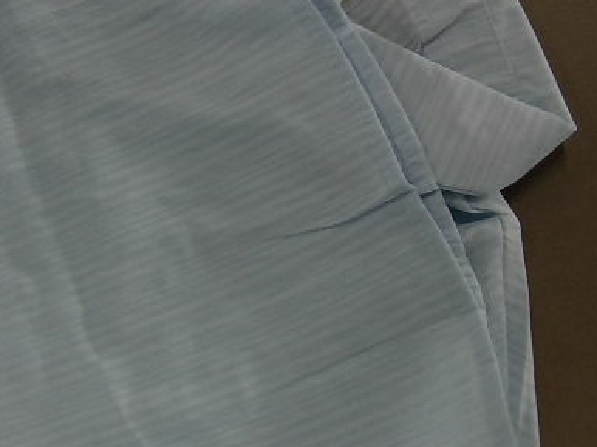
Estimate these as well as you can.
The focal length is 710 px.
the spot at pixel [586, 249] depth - 11.9 inches.
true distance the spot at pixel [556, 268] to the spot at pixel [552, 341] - 1.2 inches.
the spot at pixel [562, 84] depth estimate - 12.1 inches.
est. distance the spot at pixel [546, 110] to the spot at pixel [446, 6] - 2.4 inches.
